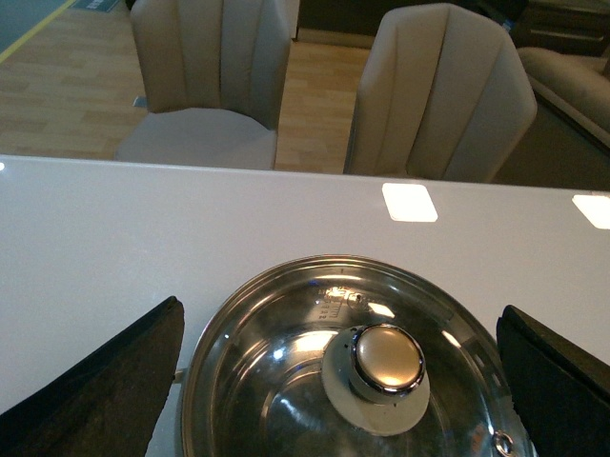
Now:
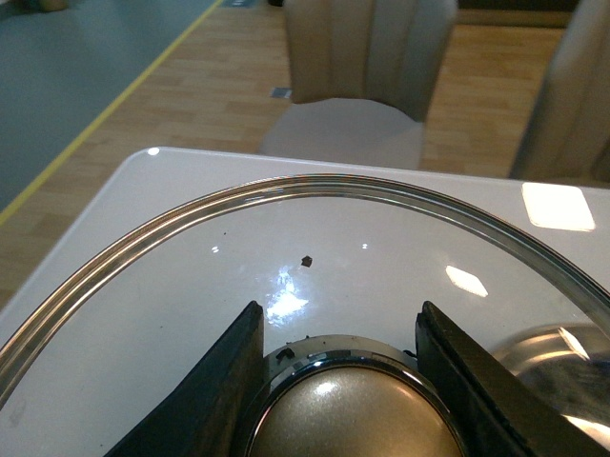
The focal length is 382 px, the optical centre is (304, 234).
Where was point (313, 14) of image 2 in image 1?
[161, 27]
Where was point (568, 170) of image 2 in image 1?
[390, 168]
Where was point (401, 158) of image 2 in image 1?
[255, 162]
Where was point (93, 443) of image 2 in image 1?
out of view
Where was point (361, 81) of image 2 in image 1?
[217, 92]
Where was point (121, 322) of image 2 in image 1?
out of view
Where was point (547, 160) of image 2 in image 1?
[371, 160]
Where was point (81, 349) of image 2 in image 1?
out of view
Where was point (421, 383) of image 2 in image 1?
on the gripper
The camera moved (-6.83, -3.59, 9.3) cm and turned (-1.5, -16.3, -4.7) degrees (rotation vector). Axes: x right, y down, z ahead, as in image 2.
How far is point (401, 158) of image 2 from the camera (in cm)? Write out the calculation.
Match in image 1: (255, 162)
Lens distortion: small
Corrected for the turn = (255, 162) rotated by (1.5, 16.3, 4.7) degrees = (371, 152)
Shift in x = 371 - 401 = -30 px
Pixels from centre = 371 - 304 = 67 px
Depth = (focal length * move right - pixels from centre * move ahead) / shift = (382 * (-6.83) - 67 * 9.3) / (-30) = (-2609.06 - 623.1) / (-30) = -3232.16 / (-30) = 107.7 cm
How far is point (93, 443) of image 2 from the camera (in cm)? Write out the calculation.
Match in image 1: out of view, so can't triangulate
Depth ~ 14.9 cm
